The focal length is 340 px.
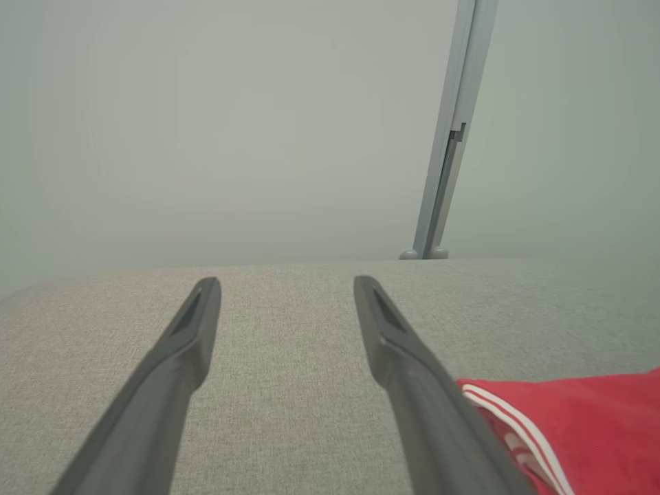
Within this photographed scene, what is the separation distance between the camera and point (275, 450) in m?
0.194

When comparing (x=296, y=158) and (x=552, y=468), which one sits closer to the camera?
(x=552, y=468)

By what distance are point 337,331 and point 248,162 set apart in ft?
1.433

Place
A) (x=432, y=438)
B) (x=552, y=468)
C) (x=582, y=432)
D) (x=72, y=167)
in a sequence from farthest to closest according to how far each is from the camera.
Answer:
1. (x=72, y=167)
2. (x=582, y=432)
3. (x=552, y=468)
4. (x=432, y=438)

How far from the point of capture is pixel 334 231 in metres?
0.719

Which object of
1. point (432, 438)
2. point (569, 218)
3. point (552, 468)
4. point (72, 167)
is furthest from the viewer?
point (569, 218)

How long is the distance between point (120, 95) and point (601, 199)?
1.013 meters

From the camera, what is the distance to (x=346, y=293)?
1.183ft

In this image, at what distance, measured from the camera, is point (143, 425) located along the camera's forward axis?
0.056 m

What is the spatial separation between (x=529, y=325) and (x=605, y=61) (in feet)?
2.105

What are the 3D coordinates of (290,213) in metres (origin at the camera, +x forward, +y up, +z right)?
(0.687, 0.070, -0.081)

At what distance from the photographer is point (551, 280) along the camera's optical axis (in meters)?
0.413

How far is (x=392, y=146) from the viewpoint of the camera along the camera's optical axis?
665 millimetres

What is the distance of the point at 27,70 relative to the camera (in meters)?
0.497

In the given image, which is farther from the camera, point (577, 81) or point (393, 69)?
point (577, 81)

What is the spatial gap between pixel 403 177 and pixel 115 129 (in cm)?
54.8

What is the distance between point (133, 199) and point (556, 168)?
870 millimetres

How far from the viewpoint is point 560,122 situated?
27.78 inches

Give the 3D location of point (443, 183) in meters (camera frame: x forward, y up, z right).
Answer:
(0.727, 0.132, 0.235)

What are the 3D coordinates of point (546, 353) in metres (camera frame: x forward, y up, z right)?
(0.287, -0.088, 0.179)

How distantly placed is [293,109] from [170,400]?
2.000 ft

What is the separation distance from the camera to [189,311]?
8.4 cm

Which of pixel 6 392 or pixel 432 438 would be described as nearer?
pixel 432 438
